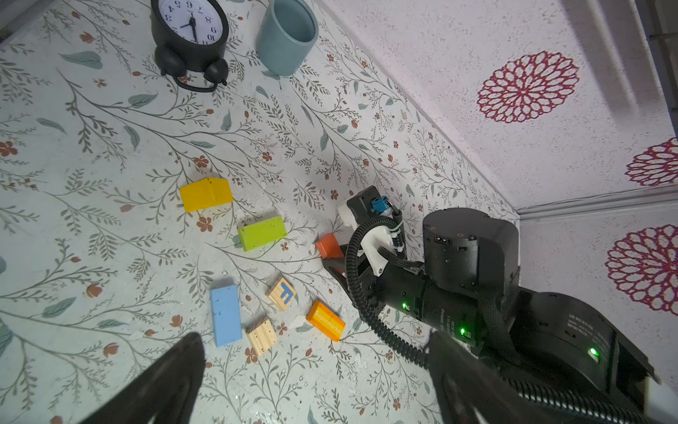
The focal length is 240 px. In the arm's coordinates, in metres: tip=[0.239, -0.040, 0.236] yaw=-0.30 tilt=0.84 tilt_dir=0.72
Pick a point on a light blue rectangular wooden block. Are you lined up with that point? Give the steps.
Light blue rectangular wooden block: at (224, 296)
Spot straight below the gripper: (222, 294)
Offset right in the image: about 0.003 m
Offset up in the image: about -0.002 m
Image right, in the arm's axes = (cos(yaw), sin(yaw)) = (cos(-0.30), sin(-0.30)) = (0.955, -0.296)
Image up, in the arm's axes = (-sin(yaw), cos(yaw)) = (0.296, 0.955)
Move = offset right * image right + offset up * image up = 0.003 * (0.955, -0.296) + (-0.002) * (0.296, 0.955) = (0.002, -0.003) m
New position = tip + move = (0.239, -0.040) + (0.002, -0.003) = (0.241, -0.043) m
Length of the move = sqrt(0.002^2 + (-0.003)^2) = 0.004 m
Lined up (within 0.02 m)? 0.004 < 0.02, so yes
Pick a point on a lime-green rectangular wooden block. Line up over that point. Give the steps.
Lime-green rectangular wooden block: at (262, 233)
Spot straight below the gripper: (222, 294)
Offset right in the image: about 0.044 m
Offset up in the image: about 0.070 m
Image right, in the arm's axes = (cos(yaw), sin(yaw)) = (cos(-0.30), sin(-0.30)) = (0.955, -0.296)
Image up, in the arm's axes = (-sin(yaw), cos(yaw)) = (0.296, 0.955)
Move = offset right * image right + offset up * image up = 0.044 * (0.955, -0.296) + 0.070 * (0.296, 0.955) = (0.063, 0.054) m
New position = tip + move = (0.239, -0.040) + (0.063, 0.054) = (0.302, 0.014) m
Length of the move = sqrt(0.063^2 + 0.054^2) = 0.083 m
Lined up before the move (within 0.02 m)? 0.083 >= 0.02, so no
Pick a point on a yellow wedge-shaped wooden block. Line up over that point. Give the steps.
Yellow wedge-shaped wooden block: at (206, 193)
Spot straight below the gripper: (222, 294)
Offset right in the image: about -0.028 m
Offset up in the image: about 0.108 m
Image right, in the arm's axes = (cos(yaw), sin(yaw)) = (cos(-0.30), sin(-0.30)) = (0.955, -0.296)
Image up, in the arm's axes = (-sin(yaw), cos(yaw)) = (0.296, 0.955)
Move = offset right * image right + offset up * image up = -0.028 * (0.955, -0.296) + 0.108 * (0.296, 0.955) = (0.005, 0.111) m
New position = tip + move = (0.239, -0.040) + (0.005, 0.111) = (0.244, 0.071) m
Length of the move = sqrt(0.005^2 + 0.111^2) = 0.111 m
Lined up before the move (within 0.02 m)? 0.111 >= 0.02, so no
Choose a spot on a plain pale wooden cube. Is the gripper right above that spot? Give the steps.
Plain pale wooden cube: at (262, 336)
Spot straight below the gripper: (222, 294)
Offset right in the image: about 0.051 m
Offset up in the image: about -0.049 m
Image right, in the arm's axes = (cos(yaw), sin(yaw)) = (cos(-0.30), sin(-0.30)) = (0.955, -0.296)
Image up, in the arm's axes = (-sin(yaw), cos(yaw)) = (0.296, 0.955)
Move = offset right * image right + offset up * image up = 0.051 * (0.955, -0.296) + (-0.049) * (0.296, 0.955) = (0.034, -0.062) m
New position = tip + move = (0.239, -0.040) + (0.034, -0.062) = (0.273, -0.102) m
Length of the move = sqrt(0.034^2 + (-0.062)^2) = 0.071 m
Lined up (within 0.02 m)? 0.071 >= 0.02, so no
